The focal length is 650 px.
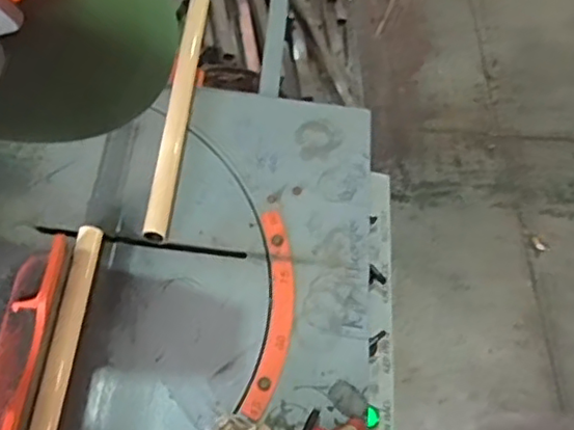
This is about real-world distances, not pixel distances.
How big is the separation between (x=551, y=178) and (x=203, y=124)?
50.39 inches

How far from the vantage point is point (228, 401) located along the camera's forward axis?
678 mm

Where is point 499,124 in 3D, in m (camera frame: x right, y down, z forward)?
(0.602, -0.258, 1.917)

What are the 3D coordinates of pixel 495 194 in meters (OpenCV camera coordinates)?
(0.546, -0.053, 1.773)

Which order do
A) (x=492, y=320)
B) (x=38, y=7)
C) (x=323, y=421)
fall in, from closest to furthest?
(x=38, y=7), (x=323, y=421), (x=492, y=320)

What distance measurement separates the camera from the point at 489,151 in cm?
184.9

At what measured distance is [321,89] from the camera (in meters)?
1.779

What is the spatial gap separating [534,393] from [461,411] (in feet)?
0.599

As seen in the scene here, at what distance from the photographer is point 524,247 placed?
5.576ft

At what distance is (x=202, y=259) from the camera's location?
759 millimetres

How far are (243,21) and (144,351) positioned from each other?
4.225ft

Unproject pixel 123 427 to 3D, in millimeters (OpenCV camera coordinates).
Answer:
(-169, 219, 653)

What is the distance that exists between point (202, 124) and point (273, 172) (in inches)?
4.51

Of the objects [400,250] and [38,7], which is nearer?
[38,7]

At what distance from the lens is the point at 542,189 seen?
1.805m

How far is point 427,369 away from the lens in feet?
4.905

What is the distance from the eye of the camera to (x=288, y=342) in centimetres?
72.5

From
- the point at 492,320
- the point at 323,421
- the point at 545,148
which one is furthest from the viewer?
the point at 545,148

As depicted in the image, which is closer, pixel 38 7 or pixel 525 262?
pixel 38 7

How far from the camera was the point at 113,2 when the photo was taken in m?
0.454

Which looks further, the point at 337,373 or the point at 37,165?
the point at 37,165

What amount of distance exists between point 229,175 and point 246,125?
0.077 meters

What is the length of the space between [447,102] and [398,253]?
0.544 meters
